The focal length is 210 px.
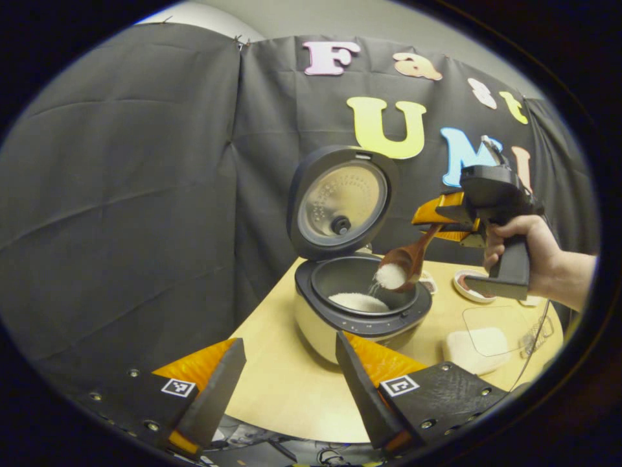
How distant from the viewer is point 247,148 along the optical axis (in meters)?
0.84

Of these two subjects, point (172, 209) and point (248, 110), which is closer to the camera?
point (172, 209)

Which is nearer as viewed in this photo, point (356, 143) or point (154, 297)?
point (154, 297)

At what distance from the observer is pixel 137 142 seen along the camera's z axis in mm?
444

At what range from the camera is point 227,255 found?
88.1 centimetres

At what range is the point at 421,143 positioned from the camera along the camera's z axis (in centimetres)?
73.5

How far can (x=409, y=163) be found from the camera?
791mm

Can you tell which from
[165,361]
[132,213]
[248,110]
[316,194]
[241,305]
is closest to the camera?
[316,194]

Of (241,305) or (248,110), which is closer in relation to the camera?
(248,110)

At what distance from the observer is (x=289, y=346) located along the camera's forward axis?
38.4cm

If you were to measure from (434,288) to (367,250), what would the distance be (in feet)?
0.96

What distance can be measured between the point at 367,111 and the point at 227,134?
0.64 m

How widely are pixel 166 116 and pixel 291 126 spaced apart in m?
0.54

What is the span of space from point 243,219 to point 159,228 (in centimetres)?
42.4

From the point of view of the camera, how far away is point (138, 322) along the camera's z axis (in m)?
0.49

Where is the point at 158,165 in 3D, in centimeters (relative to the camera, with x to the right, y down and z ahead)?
(-52.3, -27.8, 54.3)

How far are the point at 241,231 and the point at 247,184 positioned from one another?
0.26 m

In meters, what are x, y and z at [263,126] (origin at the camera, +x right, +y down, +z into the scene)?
(-0.203, -0.554, 0.810)

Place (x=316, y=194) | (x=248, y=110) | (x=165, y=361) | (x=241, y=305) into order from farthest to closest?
(x=241, y=305), (x=248, y=110), (x=165, y=361), (x=316, y=194)

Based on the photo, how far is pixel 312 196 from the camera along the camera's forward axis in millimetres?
378

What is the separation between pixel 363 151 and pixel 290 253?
0.74 metres

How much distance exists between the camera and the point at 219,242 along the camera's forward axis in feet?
2.74

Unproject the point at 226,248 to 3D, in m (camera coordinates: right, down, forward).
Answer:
(-0.379, 0.077, 0.873)
